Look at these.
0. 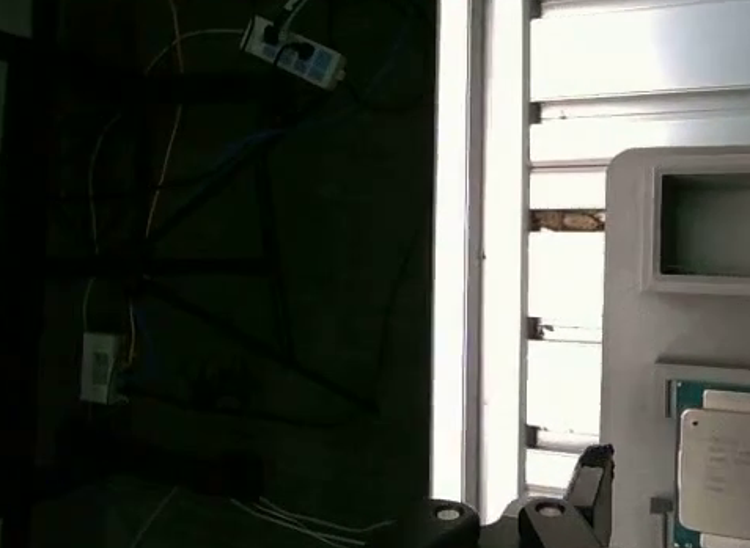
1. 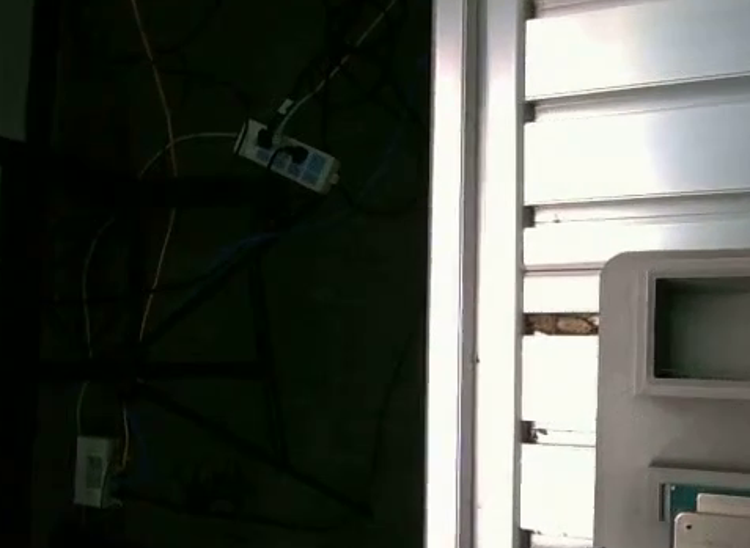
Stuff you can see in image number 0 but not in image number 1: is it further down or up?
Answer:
down
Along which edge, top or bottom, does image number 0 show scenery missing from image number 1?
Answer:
bottom
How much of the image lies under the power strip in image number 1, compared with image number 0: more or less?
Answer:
less
